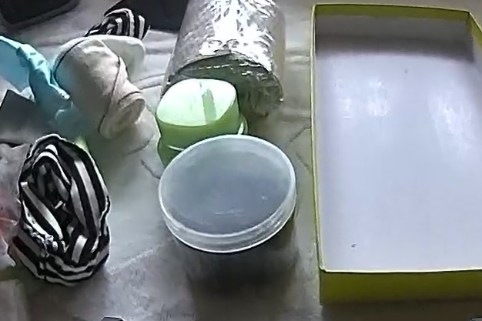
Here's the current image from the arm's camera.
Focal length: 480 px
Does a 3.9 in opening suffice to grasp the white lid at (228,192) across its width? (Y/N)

Y

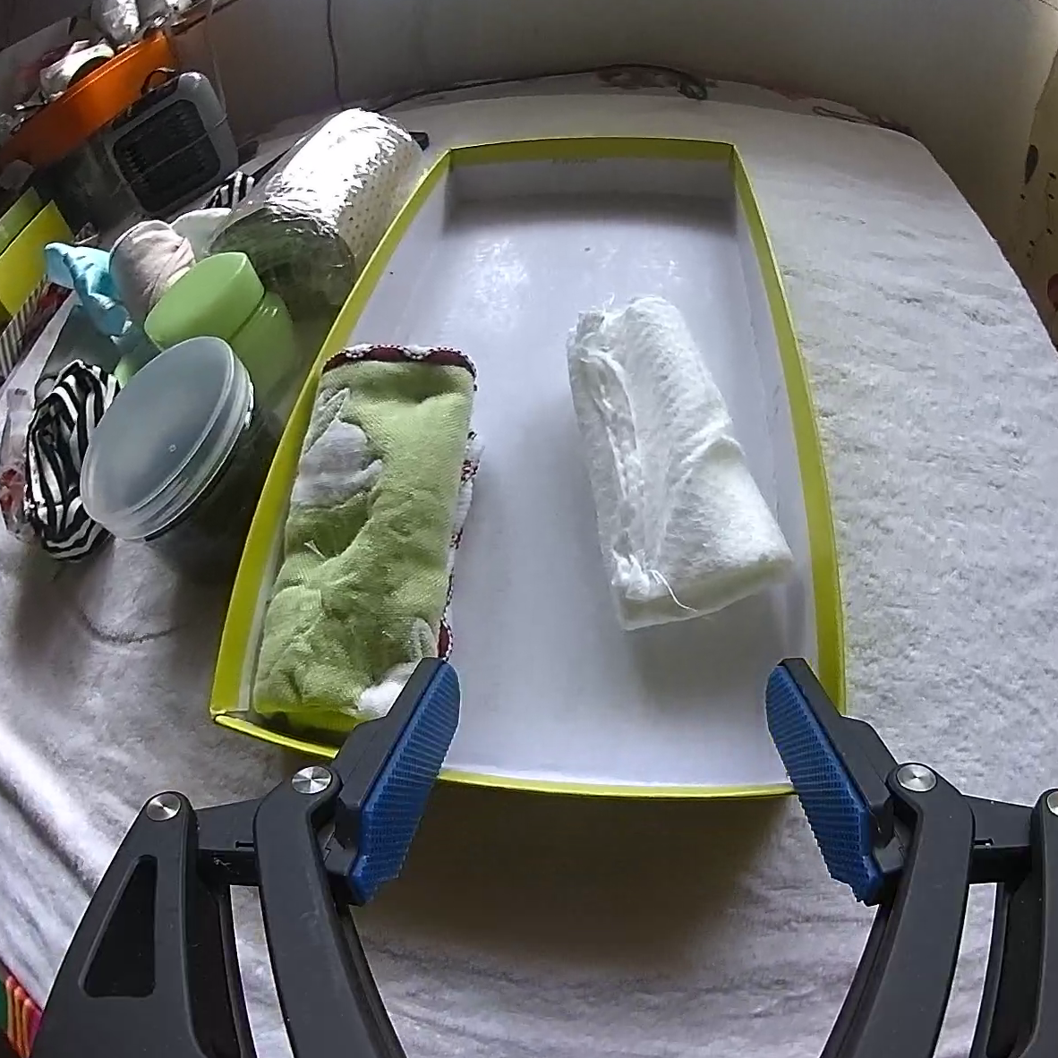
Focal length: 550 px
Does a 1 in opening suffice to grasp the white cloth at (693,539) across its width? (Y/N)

N

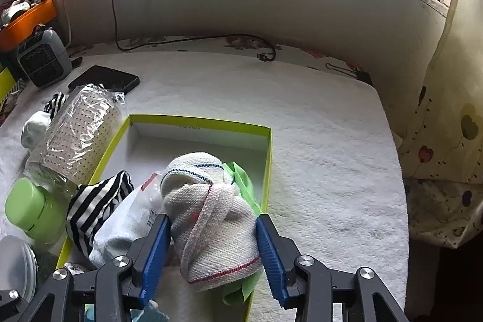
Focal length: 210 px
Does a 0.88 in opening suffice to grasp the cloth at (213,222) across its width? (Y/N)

N

